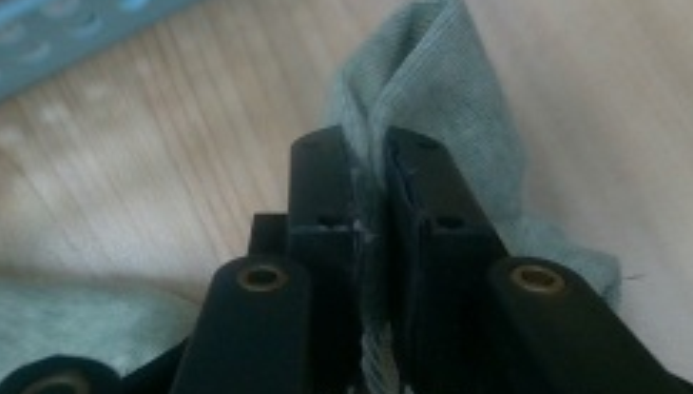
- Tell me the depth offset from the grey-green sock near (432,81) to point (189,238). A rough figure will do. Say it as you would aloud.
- Two inches
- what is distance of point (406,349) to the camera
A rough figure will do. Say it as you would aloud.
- Three inches
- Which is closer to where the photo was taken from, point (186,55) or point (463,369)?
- Point (463,369)
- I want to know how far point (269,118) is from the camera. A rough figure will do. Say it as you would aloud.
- Seven inches
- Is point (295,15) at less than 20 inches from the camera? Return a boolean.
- True
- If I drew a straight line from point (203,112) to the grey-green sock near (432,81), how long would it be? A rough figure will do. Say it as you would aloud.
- Three inches
